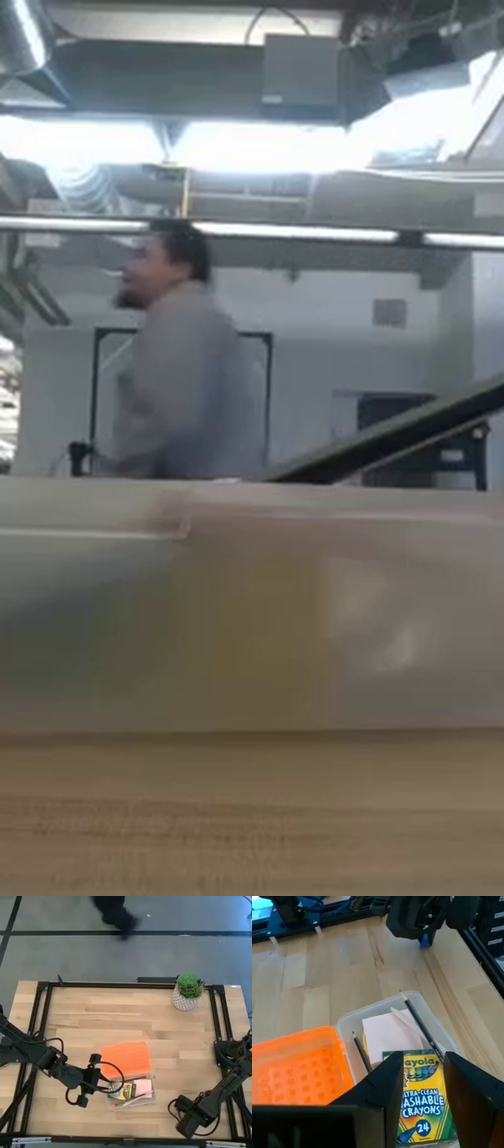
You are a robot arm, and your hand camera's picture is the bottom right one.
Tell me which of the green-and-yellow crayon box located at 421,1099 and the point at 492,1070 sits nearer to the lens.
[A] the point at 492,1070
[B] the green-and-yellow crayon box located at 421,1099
[B]
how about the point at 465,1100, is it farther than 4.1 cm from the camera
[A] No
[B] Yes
[B]
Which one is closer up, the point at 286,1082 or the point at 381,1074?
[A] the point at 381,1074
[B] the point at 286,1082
[A]
